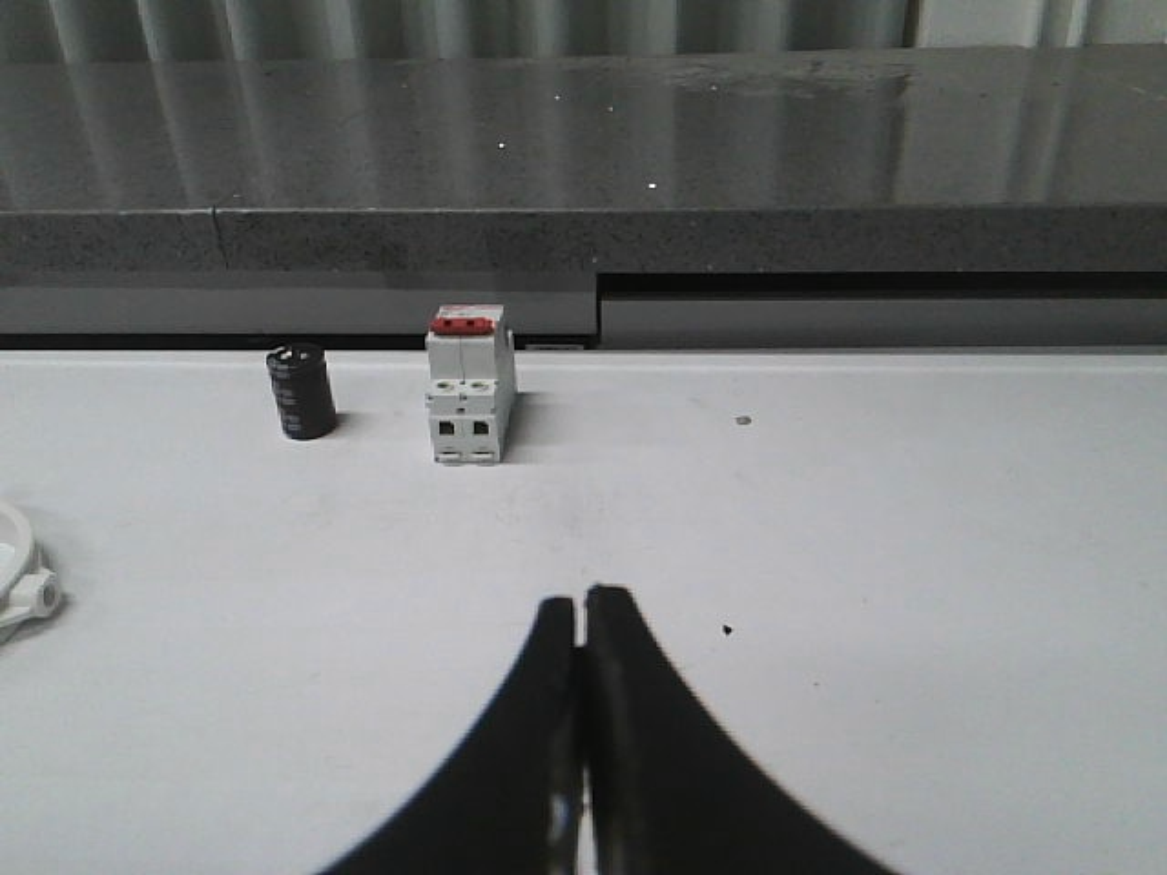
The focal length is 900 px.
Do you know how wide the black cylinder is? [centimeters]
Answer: 2.7 centimetres.
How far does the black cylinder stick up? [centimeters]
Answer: 4.6 centimetres.
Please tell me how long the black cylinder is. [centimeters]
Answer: 5.3 centimetres.
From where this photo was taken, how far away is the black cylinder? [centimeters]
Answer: 47.7 centimetres.
